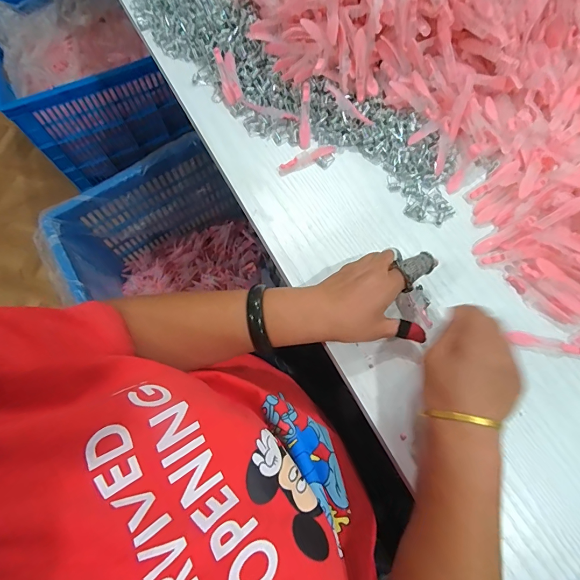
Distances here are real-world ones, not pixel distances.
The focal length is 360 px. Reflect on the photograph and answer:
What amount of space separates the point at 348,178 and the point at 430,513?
14.46 inches

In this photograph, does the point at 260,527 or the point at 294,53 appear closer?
the point at 260,527

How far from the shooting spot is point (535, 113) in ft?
1.493

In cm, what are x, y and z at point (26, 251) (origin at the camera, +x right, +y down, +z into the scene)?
(-104.7, -15.3, 140.2)

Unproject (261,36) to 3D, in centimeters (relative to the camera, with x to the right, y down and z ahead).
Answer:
(-3.8, -33.8, 48.3)

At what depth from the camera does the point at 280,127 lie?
1.612ft

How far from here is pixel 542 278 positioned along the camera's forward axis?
393 mm

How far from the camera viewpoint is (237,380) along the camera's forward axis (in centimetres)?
36.8

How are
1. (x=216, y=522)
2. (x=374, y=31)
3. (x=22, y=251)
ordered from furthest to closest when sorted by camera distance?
(x=22, y=251), (x=374, y=31), (x=216, y=522)

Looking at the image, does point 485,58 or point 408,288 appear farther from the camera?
point 485,58

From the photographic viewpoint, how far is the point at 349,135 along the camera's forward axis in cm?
47.3

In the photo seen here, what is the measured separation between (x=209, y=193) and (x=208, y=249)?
0.560 feet

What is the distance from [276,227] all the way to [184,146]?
586 mm

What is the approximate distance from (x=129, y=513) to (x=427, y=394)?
242 millimetres

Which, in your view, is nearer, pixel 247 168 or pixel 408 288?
pixel 408 288

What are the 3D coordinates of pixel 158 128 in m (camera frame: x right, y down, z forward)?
(-0.452, -0.556, 1.233)

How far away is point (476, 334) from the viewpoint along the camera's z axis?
31.2 centimetres

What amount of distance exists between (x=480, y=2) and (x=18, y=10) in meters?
1.354

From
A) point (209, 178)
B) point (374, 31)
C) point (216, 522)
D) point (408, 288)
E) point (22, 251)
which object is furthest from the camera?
point (22, 251)

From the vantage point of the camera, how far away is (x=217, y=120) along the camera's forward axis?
0.512m

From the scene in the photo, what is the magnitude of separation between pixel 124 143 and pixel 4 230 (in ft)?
2.063

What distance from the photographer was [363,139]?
46.9 cm

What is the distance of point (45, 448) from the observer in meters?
0.191
